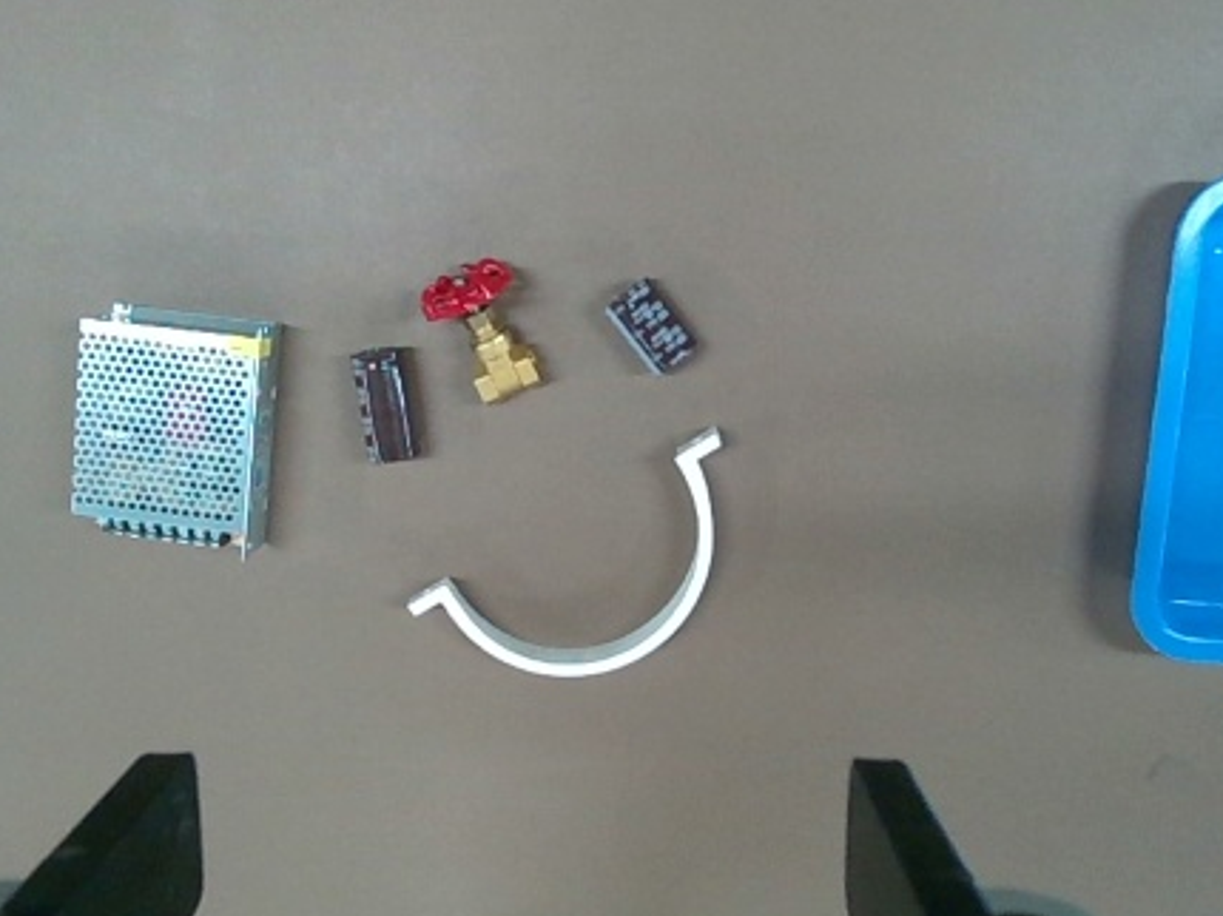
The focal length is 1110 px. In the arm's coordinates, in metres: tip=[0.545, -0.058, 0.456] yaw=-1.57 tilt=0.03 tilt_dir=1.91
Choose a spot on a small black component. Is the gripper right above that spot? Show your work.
Small black component: at (644, 317)
Spot straight below the gripper: (600, 430)
Gap right in the picture ~ 0.025 m
Gap up in the picture ~ 0.064 m
Picture right, in the arm's axes = (cos(yaw), sin(yaw)) = (cos(-1.57), sin(-1.57)) = (0.001, -1.000)
Picture up, in the arm's axes = (-sin(yaw), cos(yaw)) = (1.000, 0.001)
Move = gap right * picture right + gap up * picture up = 0.025 * (0.001, -1.000) + 0.064 * (1.000, 0.001) = (0.064, -0.025) m
Goal = tip + move = (0.545, -0.058) + (0.064, -0.025) = (0.609, -0.083) m
Length of the move = sqrt(0.064**2 + (-0.025)**2) = 0.069 m
Lined up (within 0.02 m)? 0.069 >= 0.02, so no
